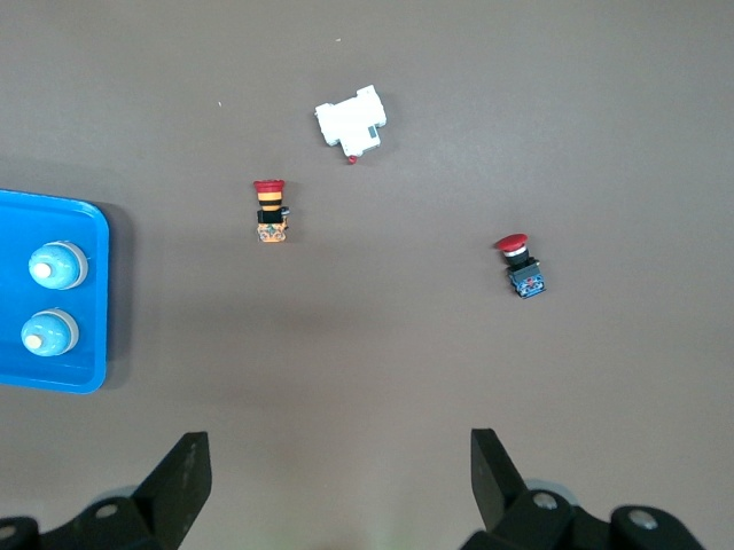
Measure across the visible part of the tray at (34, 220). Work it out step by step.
True size ≈ 26.1 cm
Opposite edges: (54, 197), (54, 390)
Size in the image = 390 - 197 = 193 px
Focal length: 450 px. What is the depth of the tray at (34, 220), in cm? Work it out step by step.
Depth = focal length × true size / size in the image = 450 × 26.1 / 193 = 60.9 cm
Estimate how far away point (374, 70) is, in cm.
54.4
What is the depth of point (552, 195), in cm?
56.7
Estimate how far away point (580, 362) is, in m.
0.61
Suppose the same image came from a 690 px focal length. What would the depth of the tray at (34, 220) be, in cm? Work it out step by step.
Depth = focal length × true size / size in the image = 690 × 26.1 / 193 = 93.3 cm
